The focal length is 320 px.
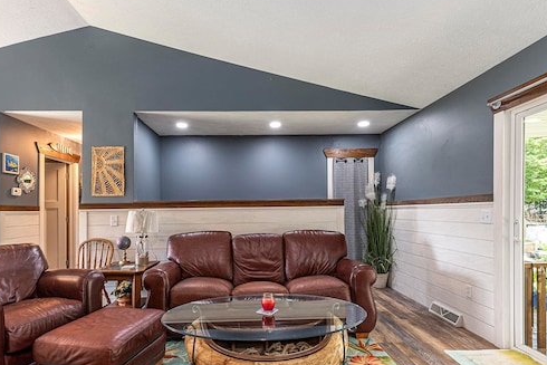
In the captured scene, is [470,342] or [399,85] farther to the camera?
[399,85]

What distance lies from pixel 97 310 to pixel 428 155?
3763mm

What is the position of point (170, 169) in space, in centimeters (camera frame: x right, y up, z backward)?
(-165, 20, -499)

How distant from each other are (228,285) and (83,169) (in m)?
2.27

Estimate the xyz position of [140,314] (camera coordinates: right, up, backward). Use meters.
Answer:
(-0.94, -0.93, -2.14)

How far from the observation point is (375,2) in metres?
2.56

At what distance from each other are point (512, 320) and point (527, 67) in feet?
6.61

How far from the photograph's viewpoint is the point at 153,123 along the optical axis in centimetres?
426

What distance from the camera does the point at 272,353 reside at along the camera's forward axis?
6.04 feet

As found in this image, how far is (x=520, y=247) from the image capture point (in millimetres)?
2714

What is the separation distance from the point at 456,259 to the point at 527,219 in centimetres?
82

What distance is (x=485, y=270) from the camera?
294 cm

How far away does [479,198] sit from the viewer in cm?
304

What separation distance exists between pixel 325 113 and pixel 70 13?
308 centimetres

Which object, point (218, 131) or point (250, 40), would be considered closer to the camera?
point (250, 40)

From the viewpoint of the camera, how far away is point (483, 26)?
255 centimetres

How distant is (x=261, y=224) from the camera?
395 cm

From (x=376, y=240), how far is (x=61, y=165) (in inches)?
203

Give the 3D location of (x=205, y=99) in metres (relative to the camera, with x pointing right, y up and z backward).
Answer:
(-0.82, 0.98, -3.87)

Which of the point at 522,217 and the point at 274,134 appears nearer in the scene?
the point at 522,217

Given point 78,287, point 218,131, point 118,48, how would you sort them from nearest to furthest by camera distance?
point 78,287 → point 118,48 → point 218,131

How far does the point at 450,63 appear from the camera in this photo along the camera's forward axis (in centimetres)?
307

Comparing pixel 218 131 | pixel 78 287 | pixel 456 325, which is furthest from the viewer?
pixel 218 131
